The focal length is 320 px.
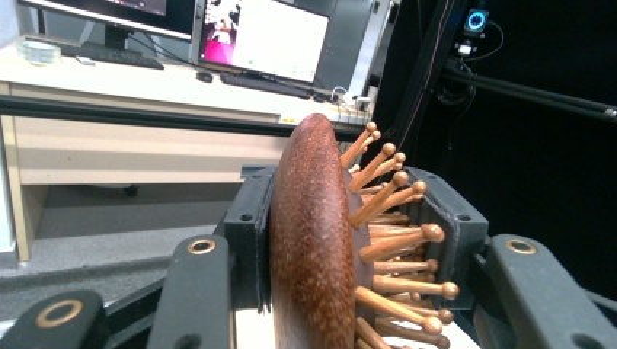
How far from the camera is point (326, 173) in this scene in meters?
0.077

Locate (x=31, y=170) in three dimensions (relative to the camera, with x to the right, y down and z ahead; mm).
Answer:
(-946, -13, 1066)

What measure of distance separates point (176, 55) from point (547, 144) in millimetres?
1630

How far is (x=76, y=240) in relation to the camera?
1313mm

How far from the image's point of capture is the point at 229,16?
144.1 cm

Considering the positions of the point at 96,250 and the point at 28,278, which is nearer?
the point at 28,278

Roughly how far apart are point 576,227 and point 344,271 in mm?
1268

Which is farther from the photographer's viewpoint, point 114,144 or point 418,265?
point 114,144

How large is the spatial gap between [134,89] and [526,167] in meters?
1.393

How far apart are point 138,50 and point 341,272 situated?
1.798 meters

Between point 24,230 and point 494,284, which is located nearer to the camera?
point 494,284

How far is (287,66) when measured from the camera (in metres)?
1.657

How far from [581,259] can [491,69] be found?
0.730 m

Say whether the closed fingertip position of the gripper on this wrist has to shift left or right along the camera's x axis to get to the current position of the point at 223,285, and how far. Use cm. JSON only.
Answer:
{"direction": "left", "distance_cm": 2.6}

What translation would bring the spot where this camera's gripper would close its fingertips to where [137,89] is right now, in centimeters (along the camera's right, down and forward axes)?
(-59.3, -29.8, 95.4)

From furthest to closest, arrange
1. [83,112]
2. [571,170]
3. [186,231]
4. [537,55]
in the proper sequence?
[186,231], [537,55], [571,170], [83,112]

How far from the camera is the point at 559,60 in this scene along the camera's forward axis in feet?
3.327

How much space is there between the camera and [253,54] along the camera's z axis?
155.9cm

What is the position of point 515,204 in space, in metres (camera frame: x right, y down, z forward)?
(0.764, 0.109, 1.160)

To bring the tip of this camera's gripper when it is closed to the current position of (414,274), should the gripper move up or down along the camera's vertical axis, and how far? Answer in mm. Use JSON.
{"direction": "down", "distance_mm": 20}

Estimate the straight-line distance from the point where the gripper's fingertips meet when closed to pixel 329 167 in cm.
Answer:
3.6

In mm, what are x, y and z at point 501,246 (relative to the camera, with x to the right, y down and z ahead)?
(43, 16, 71)

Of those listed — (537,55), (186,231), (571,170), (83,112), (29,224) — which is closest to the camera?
(83,112)

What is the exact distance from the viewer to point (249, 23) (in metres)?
1.489

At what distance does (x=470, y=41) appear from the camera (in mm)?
1237

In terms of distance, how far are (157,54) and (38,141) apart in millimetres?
729

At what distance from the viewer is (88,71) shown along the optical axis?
1.018 metres
